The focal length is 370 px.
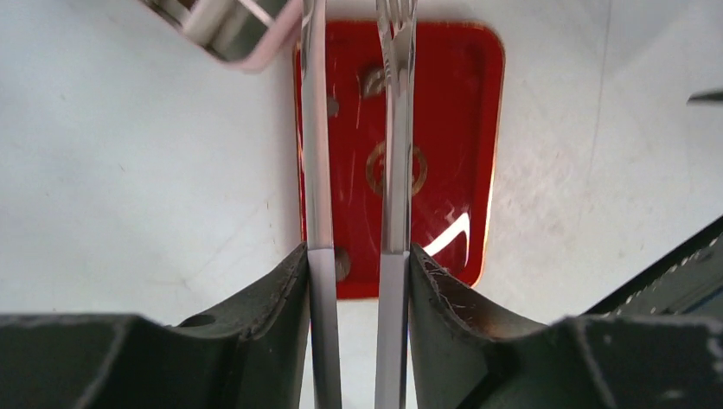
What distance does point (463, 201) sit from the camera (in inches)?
13.63

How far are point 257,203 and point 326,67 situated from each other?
0.133m

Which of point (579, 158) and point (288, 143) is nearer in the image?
point (288, 143)

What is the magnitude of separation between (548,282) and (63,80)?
1.558 ft

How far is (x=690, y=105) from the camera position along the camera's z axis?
335 millimetres

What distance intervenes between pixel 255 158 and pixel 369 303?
0.585ft

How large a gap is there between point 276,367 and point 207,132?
11.09 inches

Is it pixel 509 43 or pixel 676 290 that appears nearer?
pixel 509 43

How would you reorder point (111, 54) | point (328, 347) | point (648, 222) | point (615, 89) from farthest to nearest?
point (648, 222) → point (615, 89) → point (111, 54) → point (328, 347)

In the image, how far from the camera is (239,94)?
1.011ft

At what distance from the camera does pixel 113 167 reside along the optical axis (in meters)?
0.319

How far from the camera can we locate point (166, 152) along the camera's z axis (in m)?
0.318

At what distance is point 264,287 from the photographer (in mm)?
96

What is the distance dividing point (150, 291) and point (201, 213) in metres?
0.097

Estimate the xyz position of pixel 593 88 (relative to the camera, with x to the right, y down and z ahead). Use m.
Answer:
(0.206, -0.103, 0.325)

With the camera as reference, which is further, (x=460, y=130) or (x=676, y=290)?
(x=676, y=290)

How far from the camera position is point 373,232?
34.9 centimetres

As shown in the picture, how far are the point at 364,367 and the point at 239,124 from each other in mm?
275

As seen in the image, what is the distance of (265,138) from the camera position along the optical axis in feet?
1.050

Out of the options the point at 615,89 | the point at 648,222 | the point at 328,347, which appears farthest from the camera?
the point at 648,222

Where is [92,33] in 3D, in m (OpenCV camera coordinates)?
(-0.209, -0.133, 0.289)

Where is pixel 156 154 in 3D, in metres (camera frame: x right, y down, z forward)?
(-0.176, -0.043, 0.318)

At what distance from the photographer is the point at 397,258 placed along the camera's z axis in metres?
0.122
